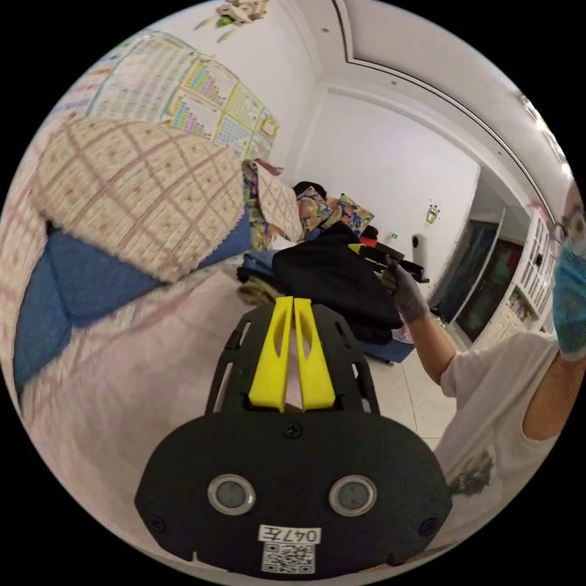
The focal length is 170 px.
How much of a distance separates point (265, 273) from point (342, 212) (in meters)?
2.41

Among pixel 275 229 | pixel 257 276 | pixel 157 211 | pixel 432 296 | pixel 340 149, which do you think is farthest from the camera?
pixel 432 296

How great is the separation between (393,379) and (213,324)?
223.9 centimetres

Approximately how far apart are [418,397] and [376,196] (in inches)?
136.45

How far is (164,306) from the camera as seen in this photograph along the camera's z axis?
0.65m

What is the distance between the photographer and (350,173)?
8.866 feet

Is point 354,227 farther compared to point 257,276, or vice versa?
point 354,227

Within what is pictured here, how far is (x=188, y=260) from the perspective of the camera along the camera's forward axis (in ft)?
2.69

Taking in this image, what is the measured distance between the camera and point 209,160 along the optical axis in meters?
0.80

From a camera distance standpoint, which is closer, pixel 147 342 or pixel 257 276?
pixel 147 342

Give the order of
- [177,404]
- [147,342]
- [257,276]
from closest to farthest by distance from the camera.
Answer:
[177,404] → [147,342] → [257,276]

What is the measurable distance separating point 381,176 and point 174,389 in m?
3.96

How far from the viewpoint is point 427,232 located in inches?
111.95

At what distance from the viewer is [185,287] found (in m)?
0.83

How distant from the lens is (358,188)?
9.220 ft

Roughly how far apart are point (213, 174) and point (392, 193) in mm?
3269

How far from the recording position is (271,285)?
1.00 m

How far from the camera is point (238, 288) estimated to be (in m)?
1.00

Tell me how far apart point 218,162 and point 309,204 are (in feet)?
6.84

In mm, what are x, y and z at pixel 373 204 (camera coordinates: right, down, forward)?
(1559, -1837, 2887)

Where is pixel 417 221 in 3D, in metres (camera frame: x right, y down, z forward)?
(2.535, -1.570, 2.797)

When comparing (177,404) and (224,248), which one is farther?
(224,248)

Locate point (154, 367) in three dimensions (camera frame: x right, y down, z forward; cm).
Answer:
(-46.1, 22.8, 42.3)
